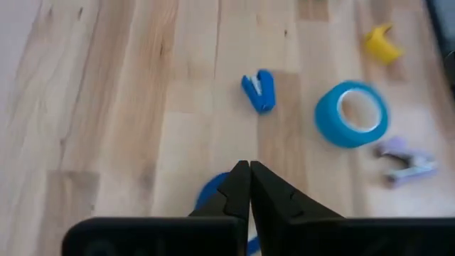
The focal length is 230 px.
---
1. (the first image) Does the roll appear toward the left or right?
right
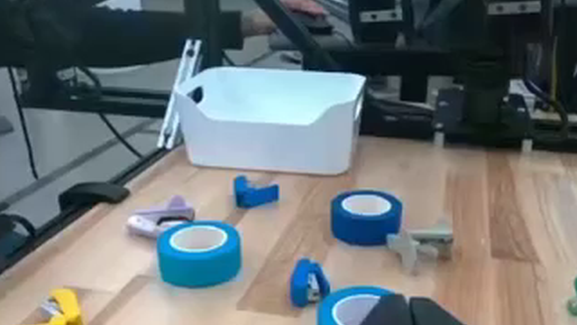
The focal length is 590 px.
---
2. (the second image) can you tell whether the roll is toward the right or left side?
left
